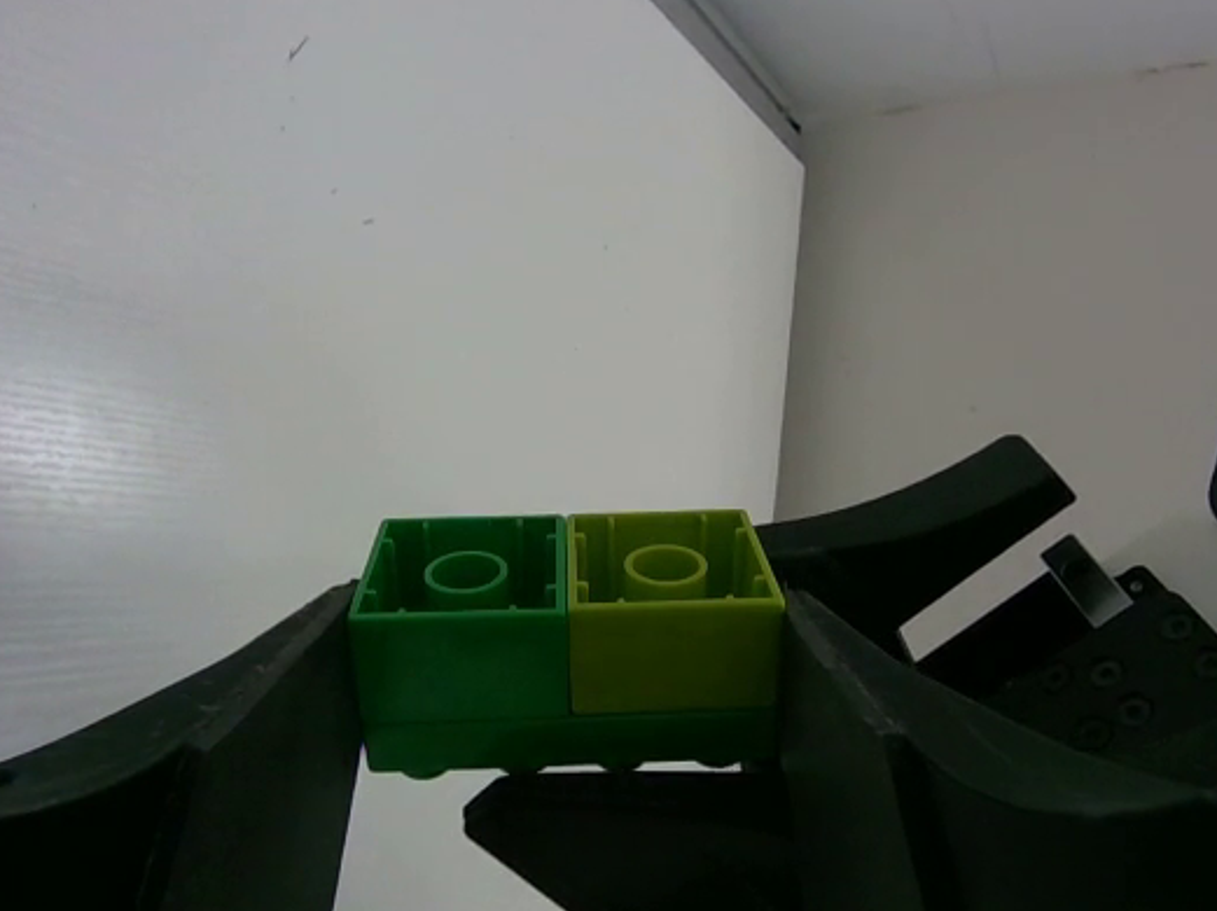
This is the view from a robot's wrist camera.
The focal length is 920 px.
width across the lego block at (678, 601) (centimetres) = 3.1
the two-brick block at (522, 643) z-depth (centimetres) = 13.1
